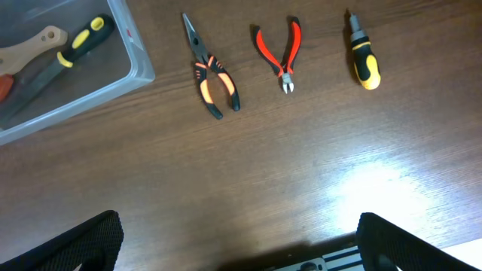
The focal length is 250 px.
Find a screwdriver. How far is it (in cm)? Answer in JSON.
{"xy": [367, 70], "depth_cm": 35.6}
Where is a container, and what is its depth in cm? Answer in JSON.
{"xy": [113, 71], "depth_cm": 38.9}
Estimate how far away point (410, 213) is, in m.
0.401
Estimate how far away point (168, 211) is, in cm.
40.9
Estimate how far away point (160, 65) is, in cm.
38.6
